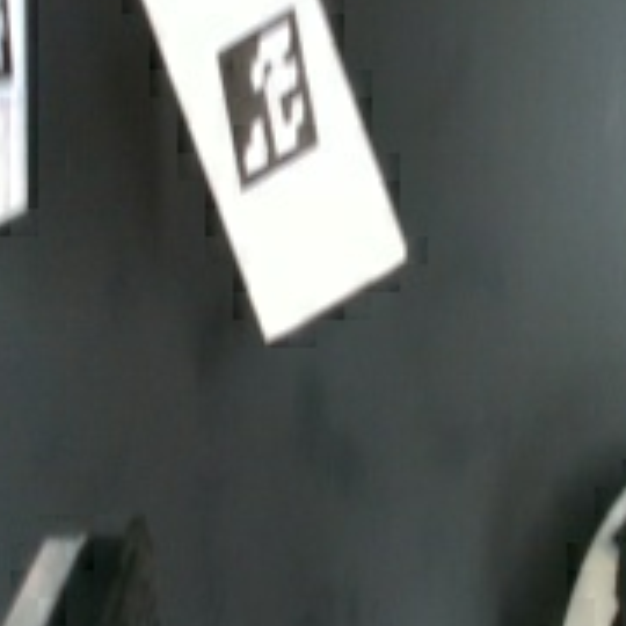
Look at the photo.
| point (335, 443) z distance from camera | 165 mm. |
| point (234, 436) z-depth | 166 mm. |
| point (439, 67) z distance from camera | 163 mm. |
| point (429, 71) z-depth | 163 mm. |
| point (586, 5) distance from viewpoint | 160 mm. |
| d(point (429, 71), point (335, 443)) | 69 mm. |
